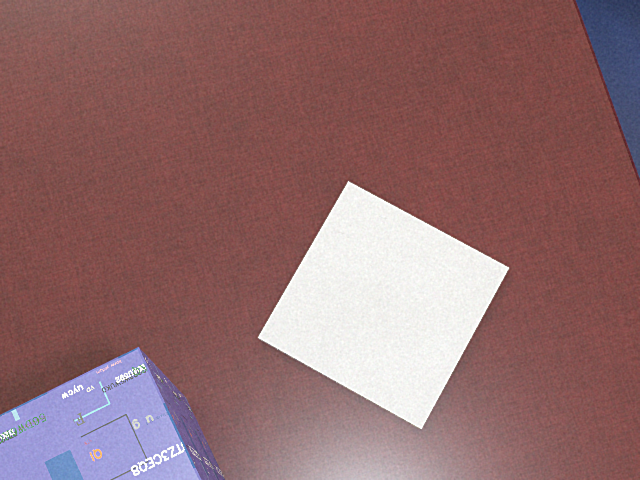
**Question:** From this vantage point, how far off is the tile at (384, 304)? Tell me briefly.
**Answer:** Roughly 69.0 centimetres.

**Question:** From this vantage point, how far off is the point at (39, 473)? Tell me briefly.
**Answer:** Roughly 51.2 centimetres.

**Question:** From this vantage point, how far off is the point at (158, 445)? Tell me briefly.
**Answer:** Roughly 51.4 centimetres.

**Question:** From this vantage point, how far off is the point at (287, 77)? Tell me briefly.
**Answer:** Roughly 72.3 centimetres.

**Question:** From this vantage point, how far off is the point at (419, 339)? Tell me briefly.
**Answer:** Roughly 68.5 centimetres.

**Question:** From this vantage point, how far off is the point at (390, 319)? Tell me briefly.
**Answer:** Roughly 68.8 centimetres.

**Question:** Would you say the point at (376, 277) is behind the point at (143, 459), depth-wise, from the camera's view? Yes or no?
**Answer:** Yes.

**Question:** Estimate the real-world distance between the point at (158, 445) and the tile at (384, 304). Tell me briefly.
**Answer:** About 20.4 centimetres apart.

